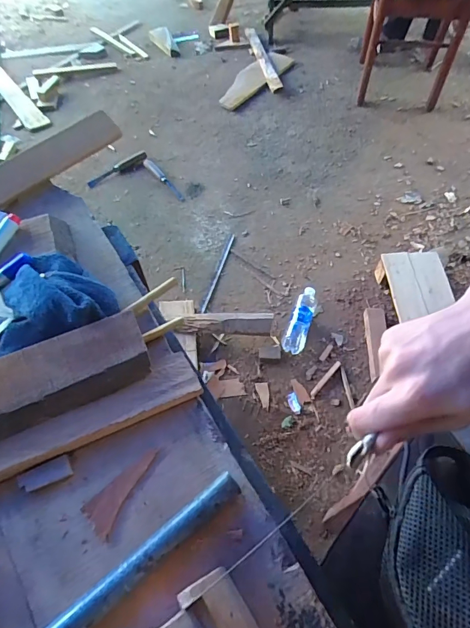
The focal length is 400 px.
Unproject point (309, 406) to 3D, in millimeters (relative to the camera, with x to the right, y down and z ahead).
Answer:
(201, 246, 1062)

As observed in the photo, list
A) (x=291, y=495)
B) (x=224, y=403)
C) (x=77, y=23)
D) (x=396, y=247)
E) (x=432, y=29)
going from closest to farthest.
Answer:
(x=291, y=495) < (x=224, y=403) < (x=396, y=247) < (x=432, y=29) < (x=77, y=23)

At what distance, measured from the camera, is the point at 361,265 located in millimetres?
1279

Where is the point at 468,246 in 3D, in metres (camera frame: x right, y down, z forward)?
(0.762, -0.220, 1.297)

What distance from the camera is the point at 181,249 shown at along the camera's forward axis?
1.359 m

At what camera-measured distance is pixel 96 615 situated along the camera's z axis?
28.1 cm

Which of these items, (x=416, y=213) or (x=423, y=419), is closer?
(x=423, y=419)

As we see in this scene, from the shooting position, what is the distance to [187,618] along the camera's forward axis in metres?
0.230

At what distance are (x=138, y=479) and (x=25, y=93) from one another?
87.17 inches

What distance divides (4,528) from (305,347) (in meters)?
0.903

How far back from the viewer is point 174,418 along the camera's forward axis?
369 millimetres

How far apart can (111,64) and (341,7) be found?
1.201 metres

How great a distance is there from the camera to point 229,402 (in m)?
1.067

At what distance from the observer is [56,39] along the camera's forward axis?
7.140ft

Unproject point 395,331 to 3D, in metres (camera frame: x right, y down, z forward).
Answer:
(0.127, 0.014, 0.315)

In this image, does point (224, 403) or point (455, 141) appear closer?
point (224, 403)

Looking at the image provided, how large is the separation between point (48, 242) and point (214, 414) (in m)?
0.276

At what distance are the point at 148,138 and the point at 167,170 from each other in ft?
0.788

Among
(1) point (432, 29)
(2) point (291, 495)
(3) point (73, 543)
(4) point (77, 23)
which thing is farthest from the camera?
(4) point (77, 23)

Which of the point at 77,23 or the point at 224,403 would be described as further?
the point at 77,23

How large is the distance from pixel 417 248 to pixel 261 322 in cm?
60.7

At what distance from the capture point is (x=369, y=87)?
66.22 inches

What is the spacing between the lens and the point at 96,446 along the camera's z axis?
0.361 meters
